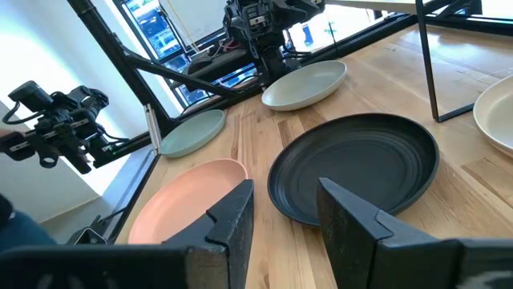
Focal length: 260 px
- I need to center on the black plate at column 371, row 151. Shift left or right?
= right
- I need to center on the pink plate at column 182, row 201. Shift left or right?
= left
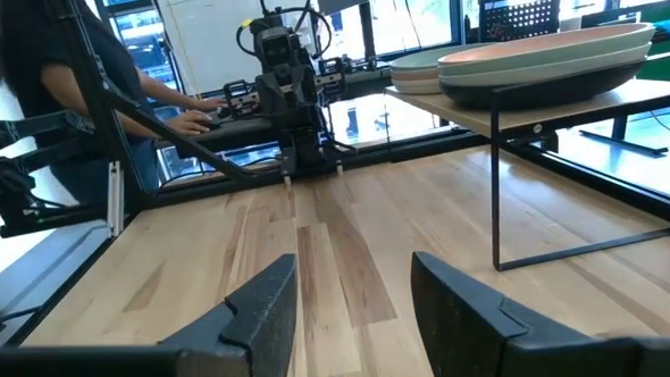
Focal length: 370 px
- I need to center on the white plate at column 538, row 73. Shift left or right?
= right
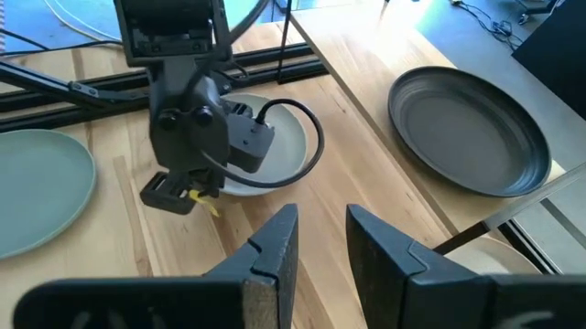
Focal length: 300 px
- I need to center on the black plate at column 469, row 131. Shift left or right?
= right
